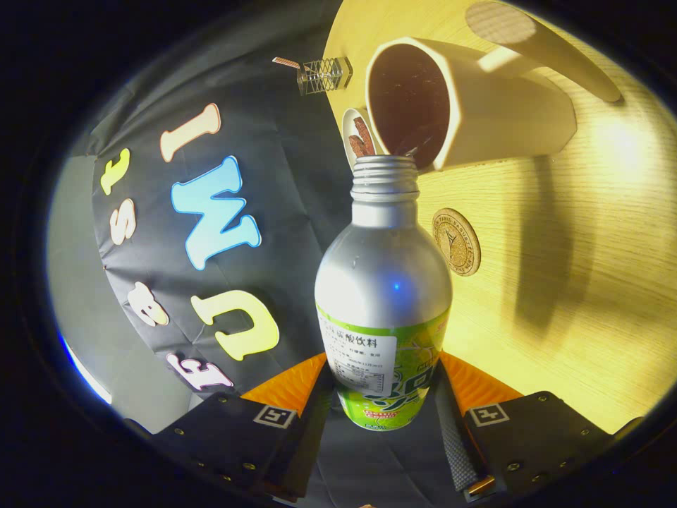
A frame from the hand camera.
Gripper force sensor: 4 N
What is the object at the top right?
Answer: It is a large, pale mug with a thick handle, lying on its side in the view.
Tell me the distance from the camera to the round cork-coloured coaster @ (456, 242).
Answer: Around 10.7 inches.
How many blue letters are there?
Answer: One
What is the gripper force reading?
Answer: 4 N
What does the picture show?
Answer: A gripper holds a silver and green bottle near a pale mug on a wooden surface, with colourful letters on a black cloth to the left.
